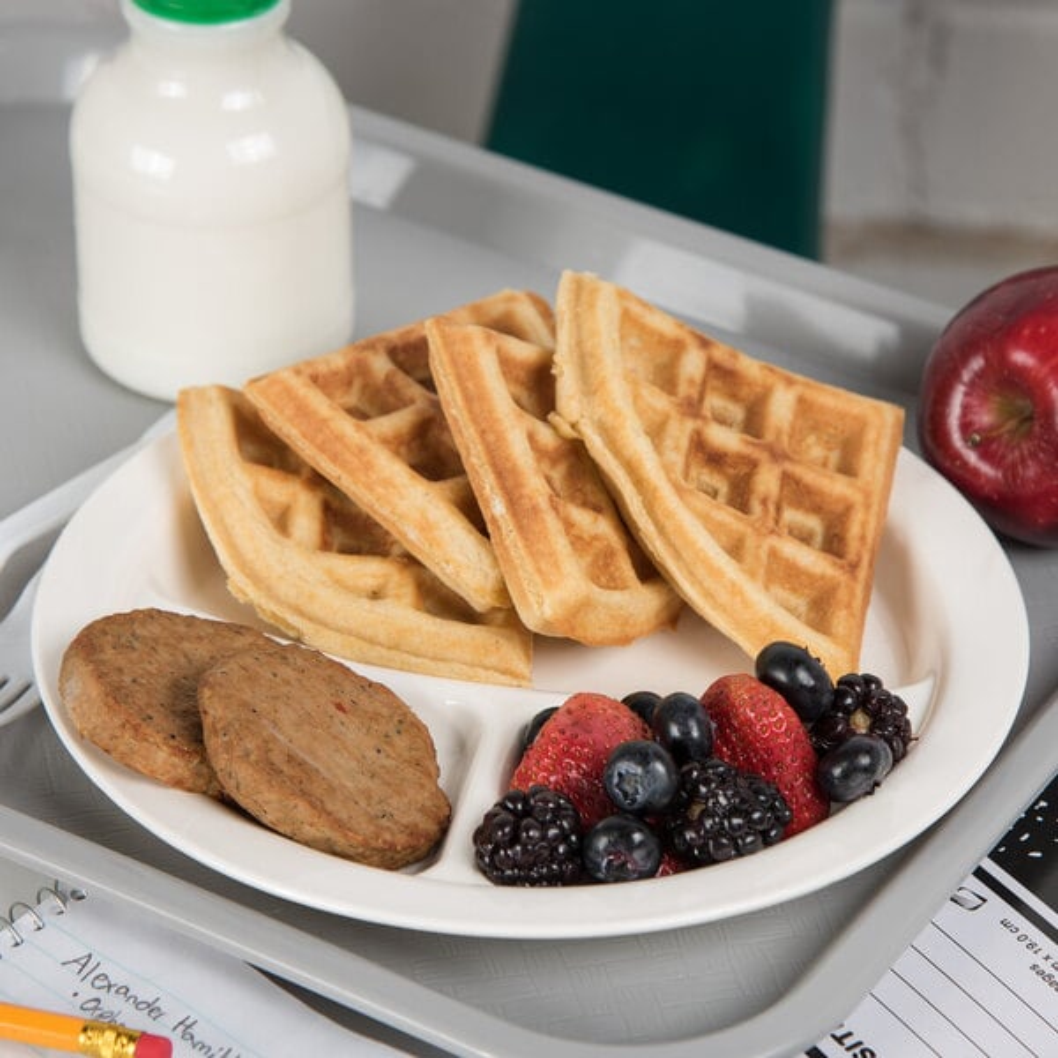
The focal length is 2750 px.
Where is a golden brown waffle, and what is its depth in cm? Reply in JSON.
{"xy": [732, 471], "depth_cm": 77.4}
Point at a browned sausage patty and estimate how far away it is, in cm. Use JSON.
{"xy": [323, 755], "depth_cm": 64.5}
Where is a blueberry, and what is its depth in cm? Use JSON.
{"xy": [796, 678], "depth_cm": 67.8}
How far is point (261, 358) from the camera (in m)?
0.830
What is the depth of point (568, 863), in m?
0.639
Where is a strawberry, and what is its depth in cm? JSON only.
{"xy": [766, 743], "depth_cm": 66.1}
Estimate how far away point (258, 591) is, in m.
0.723
